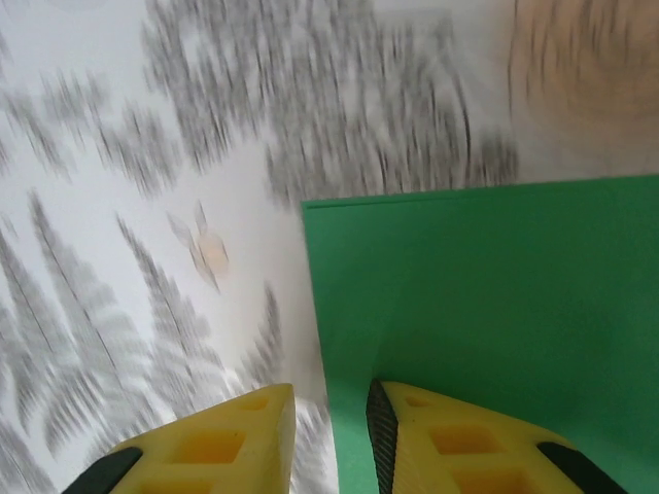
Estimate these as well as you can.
Operator: distance from camera to the paper at x=484, y=278?
1. 39 millimeters
2. 76 millimeters
Robot: 2
Operator: The spot at x=85, y=252 or the spot at x=509, y=418, which one's closer?
1. the spot at x=85, y=252
2. the spot at x=509, y=418
Robot: 2
Operator: From the camera, how far is the spot at x=323, y=120?
1. 150 millimeters
2. 79 millimeters
Robot: 2
Operator: How far does the camera sit from the spot at x=113, y=401?
1. 122 millimeters
2. 71 millimeters
Robot: 1
Operator: Of the two, the spot at x=134, y=240 and the spot at x=206, y=426, which is closest to the camera?
1. the spot at x=206, y=426
2. the spot at x=134, y=240
Robot: 1
Operator: At what distance from the camera does the spot at x=596, y=261 appear?
1. 70 millimeters
2. 18 millimeters
3. 138 millimeters
4. 35 millimeters
Robot: 1
Operator: Not the pixel distance, the real one: how far is the paper at x=484, y=278 from the spot at x=596, y=261?
Robot: 19 millimeters
Operator: Please determine how far apart the spot at x=206, y=426 and the spot at x=323, y=120 are.
1. 31 millimeters
2. 16 millimeters
3. 8 millimeters
4. 60 millimeters
Robot: 4
